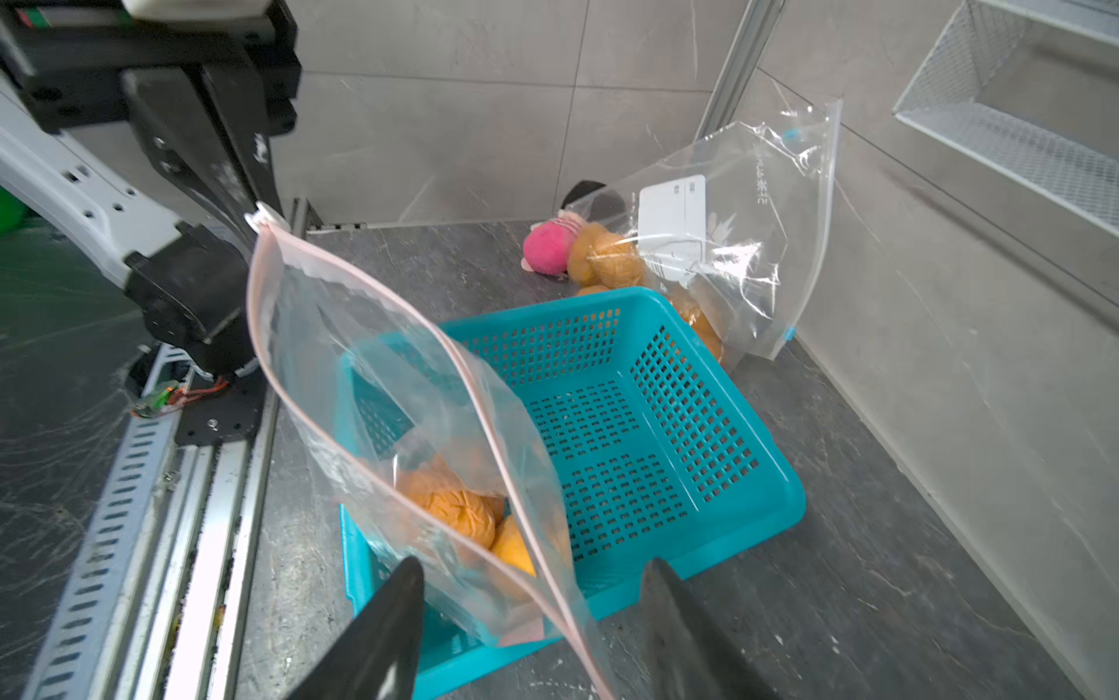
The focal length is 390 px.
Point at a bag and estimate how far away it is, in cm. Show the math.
Pixel: (713, 227)
Edge pixels: (685, 147), (783, 345)
Size in the image = sqrt((783 - 685)^2 + (345 - 147)^2) = 221 px
Physical size ≈ 24.3 cm
Distance from the camera = focal length * physical size / size in the image = 390 * 24.3 / 221 = 42.9 cm
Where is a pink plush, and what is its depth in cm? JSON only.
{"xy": [549, 241], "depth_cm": 56.1}
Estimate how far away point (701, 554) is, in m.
0.282
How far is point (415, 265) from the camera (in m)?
0.584
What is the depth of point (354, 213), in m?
0.689
